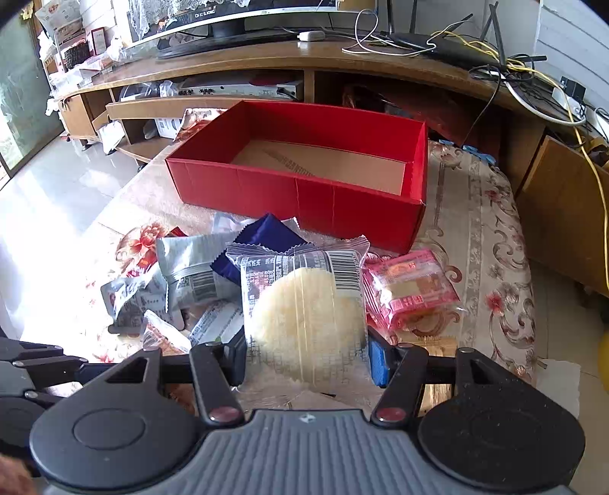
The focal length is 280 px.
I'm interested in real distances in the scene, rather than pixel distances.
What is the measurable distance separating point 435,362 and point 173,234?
0.905ft

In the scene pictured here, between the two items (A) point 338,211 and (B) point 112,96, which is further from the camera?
(B) point 112,96

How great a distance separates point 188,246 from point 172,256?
1.7cm

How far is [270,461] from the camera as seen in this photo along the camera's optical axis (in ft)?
0.139

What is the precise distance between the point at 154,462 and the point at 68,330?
1.010 ft

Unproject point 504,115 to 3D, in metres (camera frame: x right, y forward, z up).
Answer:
(0.431, 0.444, 0.325)

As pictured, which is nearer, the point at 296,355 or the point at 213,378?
the point at 213,378

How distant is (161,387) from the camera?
2.58 inches

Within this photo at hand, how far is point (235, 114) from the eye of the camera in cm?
37.2

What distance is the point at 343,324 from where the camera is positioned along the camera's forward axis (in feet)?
0.391

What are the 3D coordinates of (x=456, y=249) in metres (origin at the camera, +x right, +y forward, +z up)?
(0.159, 0.273, 0.016)

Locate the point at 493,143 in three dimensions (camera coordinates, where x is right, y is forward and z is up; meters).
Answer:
(0.384, 0.454, 0.248)

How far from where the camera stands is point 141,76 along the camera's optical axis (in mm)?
457

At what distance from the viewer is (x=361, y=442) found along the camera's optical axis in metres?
0.048

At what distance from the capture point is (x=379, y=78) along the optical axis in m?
0.434

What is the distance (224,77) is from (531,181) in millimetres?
624

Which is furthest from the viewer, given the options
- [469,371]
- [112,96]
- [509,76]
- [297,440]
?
[112,96]

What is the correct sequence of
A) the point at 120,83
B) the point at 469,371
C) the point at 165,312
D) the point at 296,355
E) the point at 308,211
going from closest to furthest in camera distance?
1. the point at 469,371
2. the point at 296,355
3. the point at 165,312
4. the point at 308,211
5. the point at 120,83

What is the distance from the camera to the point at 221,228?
0.281 metres

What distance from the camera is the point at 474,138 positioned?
44.6cm

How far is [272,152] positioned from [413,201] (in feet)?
0.821

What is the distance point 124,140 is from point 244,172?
862 mm

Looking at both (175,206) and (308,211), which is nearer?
(308,211)
